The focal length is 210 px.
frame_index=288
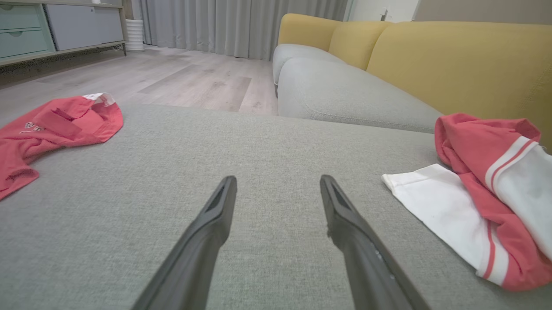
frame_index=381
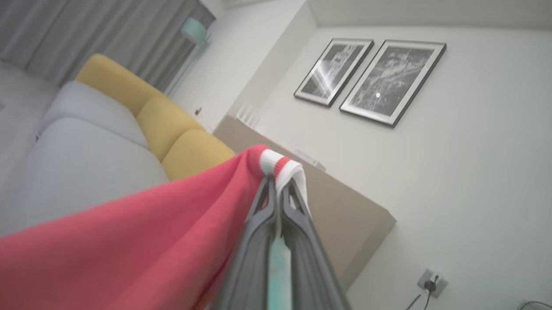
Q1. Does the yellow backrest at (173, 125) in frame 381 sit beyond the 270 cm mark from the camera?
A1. nope

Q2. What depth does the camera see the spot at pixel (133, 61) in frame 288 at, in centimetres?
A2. 221.1 cm

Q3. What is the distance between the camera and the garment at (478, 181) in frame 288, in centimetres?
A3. 24.0 cm

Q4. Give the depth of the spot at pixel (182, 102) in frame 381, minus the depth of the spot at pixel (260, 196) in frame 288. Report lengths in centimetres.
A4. 237.8 cm

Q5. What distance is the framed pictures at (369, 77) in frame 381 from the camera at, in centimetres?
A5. 147.3 cm

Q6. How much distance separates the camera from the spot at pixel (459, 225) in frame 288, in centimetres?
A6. 20.4 cm

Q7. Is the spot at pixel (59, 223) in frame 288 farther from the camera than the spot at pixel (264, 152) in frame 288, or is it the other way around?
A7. the spot at pixel (264, 152) in frame 288

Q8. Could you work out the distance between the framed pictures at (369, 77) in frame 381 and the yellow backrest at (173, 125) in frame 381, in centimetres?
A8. 148.3 cm

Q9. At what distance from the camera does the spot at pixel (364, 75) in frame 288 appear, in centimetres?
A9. 111.2 cm

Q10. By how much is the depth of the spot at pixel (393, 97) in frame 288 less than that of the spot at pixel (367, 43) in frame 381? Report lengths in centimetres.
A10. 85.4 cm

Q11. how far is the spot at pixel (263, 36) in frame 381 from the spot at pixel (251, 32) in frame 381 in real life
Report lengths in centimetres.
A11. 33.3 cm

